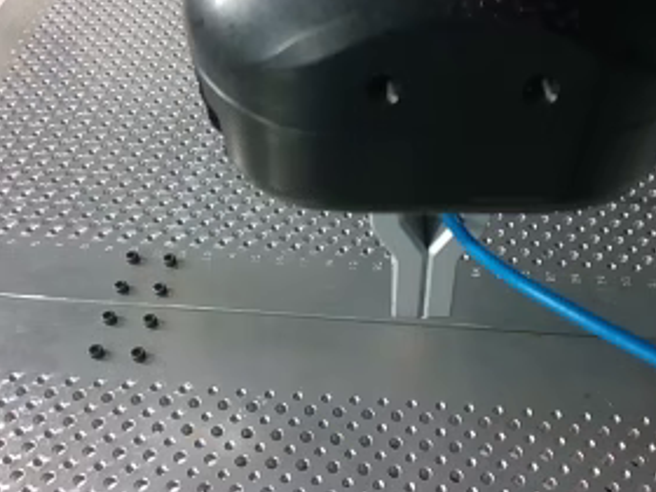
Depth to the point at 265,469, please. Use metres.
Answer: 0.461 m
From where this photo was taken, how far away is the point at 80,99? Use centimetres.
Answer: 72.9 cm
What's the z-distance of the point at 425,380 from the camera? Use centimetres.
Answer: 50.2 cm
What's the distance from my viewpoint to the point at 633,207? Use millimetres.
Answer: 615 mm
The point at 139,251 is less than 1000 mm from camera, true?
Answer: Yes
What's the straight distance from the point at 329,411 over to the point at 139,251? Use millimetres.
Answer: 215 mm
